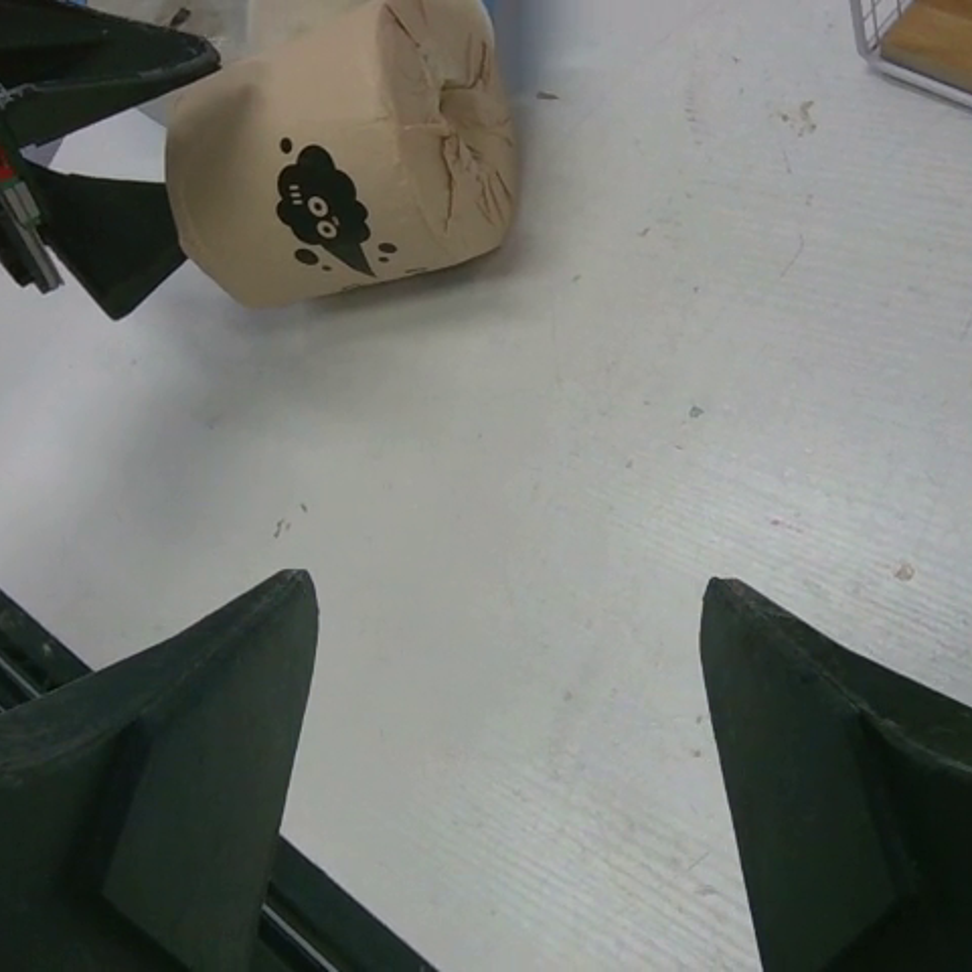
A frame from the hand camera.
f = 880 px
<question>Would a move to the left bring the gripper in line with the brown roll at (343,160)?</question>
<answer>yep</answer>
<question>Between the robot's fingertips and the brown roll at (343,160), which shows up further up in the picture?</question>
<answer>The brown roll at (343,160) is further up in the picture.</answer>
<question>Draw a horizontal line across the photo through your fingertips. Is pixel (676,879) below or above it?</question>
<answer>In the photo, pixel (676,879) is below the fingertips.</answer>
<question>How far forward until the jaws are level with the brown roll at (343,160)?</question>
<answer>It's 221 mm.</answer>
